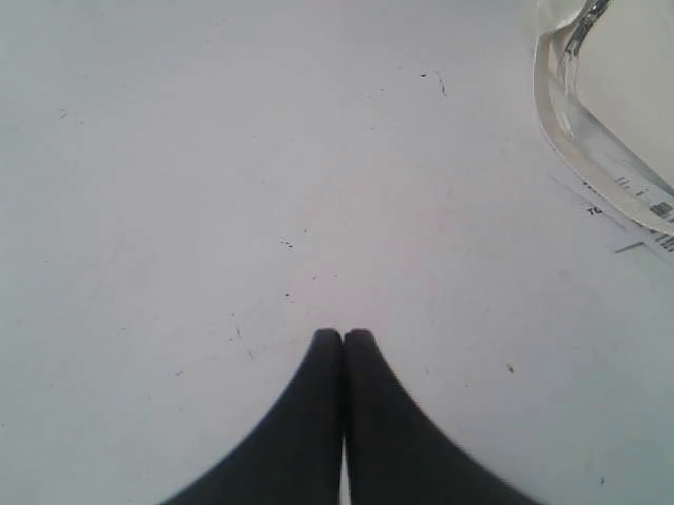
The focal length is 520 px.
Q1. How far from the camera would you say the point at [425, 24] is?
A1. approximately 21.6 in

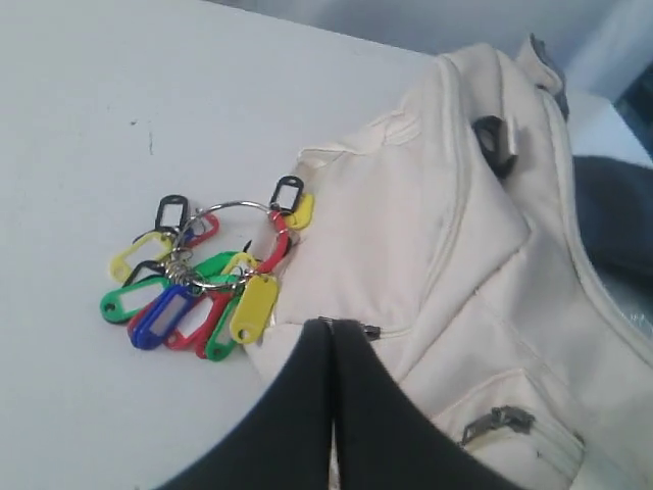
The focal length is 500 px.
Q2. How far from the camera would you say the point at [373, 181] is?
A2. approximately 15.0 in

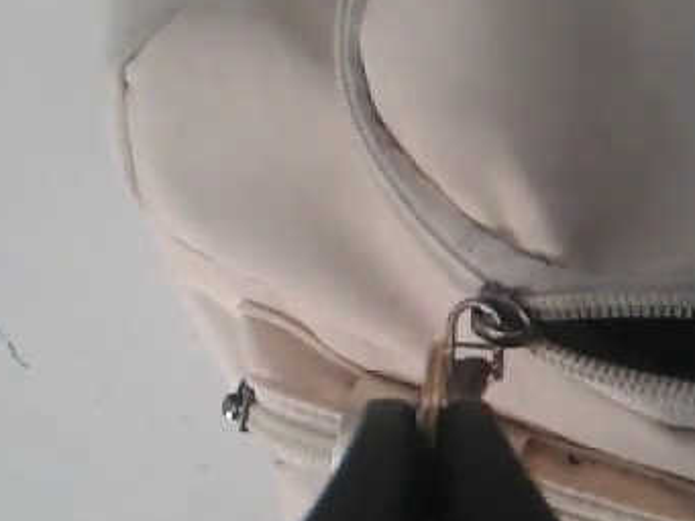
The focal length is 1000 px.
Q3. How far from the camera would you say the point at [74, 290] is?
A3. approximately 17.0 in

